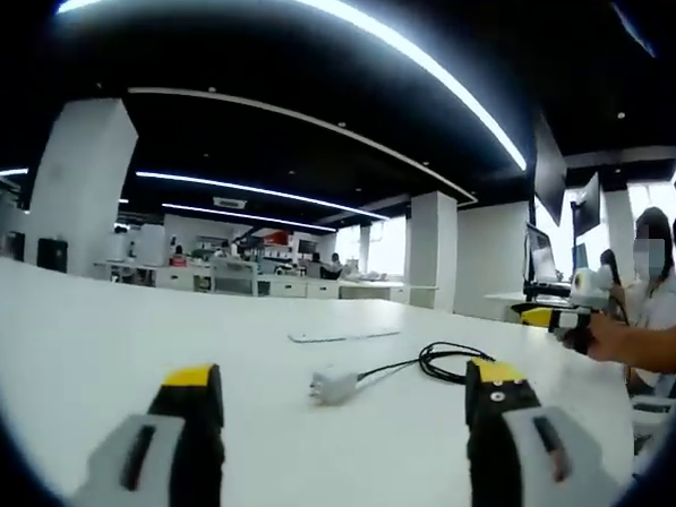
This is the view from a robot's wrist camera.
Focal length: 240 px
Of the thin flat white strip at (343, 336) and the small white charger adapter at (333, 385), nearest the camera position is the small white charger adapter.
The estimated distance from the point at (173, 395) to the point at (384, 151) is 379.4 centimeters.
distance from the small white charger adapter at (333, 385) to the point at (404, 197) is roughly 555.6 centimeters
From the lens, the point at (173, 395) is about 6.2 centimeters away.
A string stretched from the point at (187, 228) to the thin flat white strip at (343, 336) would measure 669.3 centimeters.
